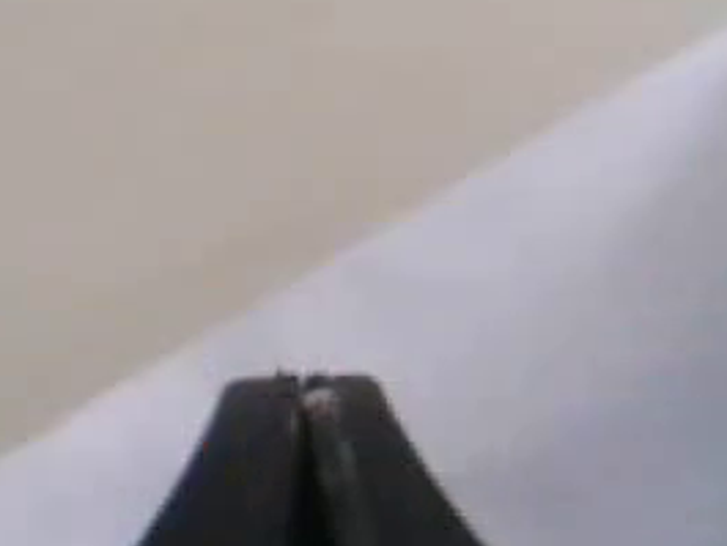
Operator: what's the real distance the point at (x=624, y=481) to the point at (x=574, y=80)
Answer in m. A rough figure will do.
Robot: 0.11 metres
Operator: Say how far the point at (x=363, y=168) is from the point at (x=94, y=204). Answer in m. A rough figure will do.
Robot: 0.06 metres
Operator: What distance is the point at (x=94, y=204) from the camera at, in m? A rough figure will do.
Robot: 0.31 metres
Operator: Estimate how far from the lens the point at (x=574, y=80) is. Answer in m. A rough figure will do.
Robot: 0.35 metres
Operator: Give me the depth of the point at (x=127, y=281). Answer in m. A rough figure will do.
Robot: 0.30 metres
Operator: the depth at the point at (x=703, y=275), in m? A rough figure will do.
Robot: 0.32 metres
